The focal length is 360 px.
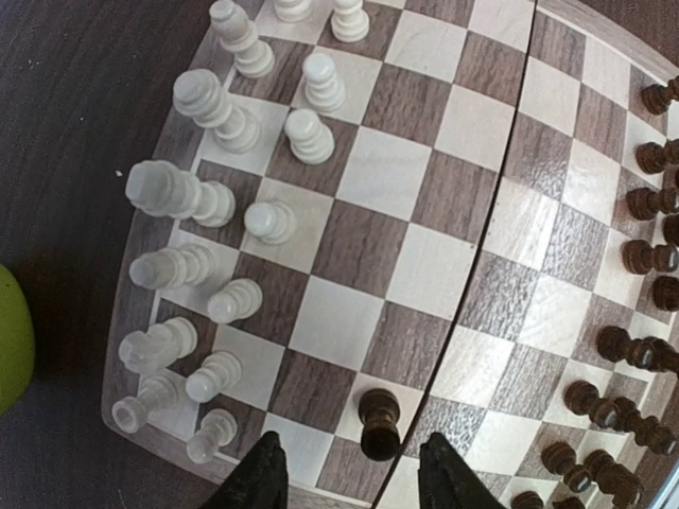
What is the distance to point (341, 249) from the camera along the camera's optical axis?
0.134 metres

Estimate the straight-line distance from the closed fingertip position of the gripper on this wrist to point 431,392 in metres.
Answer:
0.052

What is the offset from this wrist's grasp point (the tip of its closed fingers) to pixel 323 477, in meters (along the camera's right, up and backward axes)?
(-0.013, -0.041, -0.046)

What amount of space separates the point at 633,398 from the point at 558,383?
0.053 metres

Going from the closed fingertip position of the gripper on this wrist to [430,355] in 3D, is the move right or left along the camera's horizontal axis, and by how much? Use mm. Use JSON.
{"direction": "right", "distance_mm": 31}

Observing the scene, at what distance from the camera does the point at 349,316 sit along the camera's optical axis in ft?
0.444

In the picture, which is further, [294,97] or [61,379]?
[61,379]

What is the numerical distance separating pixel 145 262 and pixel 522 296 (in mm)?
136

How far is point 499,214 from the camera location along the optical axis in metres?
0.131

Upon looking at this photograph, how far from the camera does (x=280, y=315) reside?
137 mm

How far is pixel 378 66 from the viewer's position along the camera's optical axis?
0.131 meters

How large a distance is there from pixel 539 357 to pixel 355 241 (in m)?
0.091

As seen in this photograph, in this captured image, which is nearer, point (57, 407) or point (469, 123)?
point (469, 123)

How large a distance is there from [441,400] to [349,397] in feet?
0.123

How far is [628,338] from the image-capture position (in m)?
0.117

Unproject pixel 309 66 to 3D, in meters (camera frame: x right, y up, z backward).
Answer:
(-0.013, 0.066, -0.106)

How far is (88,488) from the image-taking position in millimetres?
174

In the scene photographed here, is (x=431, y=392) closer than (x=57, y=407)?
Yes

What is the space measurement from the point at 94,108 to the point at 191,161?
103mm

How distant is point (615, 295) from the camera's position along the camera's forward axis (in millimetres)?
130

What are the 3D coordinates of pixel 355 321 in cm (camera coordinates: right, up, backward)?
(0.3, -2.2, -13.5)

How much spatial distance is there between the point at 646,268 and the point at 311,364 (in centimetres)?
14.9

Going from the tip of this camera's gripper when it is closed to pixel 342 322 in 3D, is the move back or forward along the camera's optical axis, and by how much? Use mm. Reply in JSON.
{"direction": "forward", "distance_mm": 42}

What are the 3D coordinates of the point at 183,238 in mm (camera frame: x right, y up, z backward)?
(-69, 11, -137)

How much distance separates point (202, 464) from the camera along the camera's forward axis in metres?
0.142
